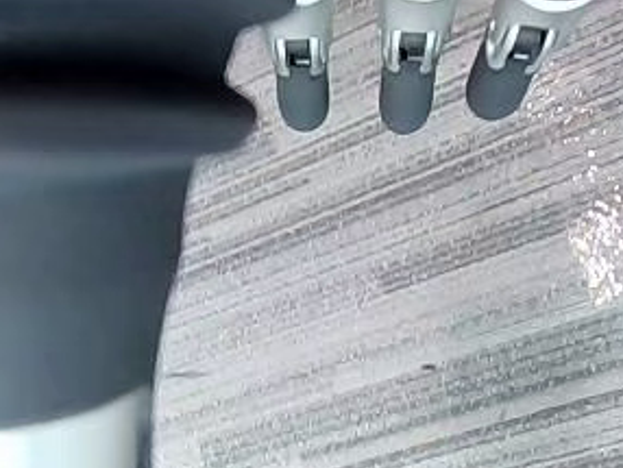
1. Roughly how far is the point at (205,384) from the point at (223,92) in the actual scene, in centimeters? No need to be exact.
59 centimeters
2. Who's farther from the camera here, the point at (319,38) or the point at (371,410)?
the point at (371,410)
3. Please determine whether the point at (205,384) is closer to the camera than the point at (489,371). Write 1 for yes and 0 for no.
0
4. Check whether the point at (223,92) lies at a greater depth than the point at (186,288). Write 1 for yes and 0 for no.
0
5. Distance of the point at (406,281) from the lens, in centimeters? No need to be exact.
57 centimeters
6. Say how far the point at (406,281) is from the point at (319,38). Answer in centimeters. No need to be exact.
43 centimeters
7. How much distance lies between the point at (371,410) and the point at (489,371), point to point, in centimeters? No need to be exact.
11 centimeters
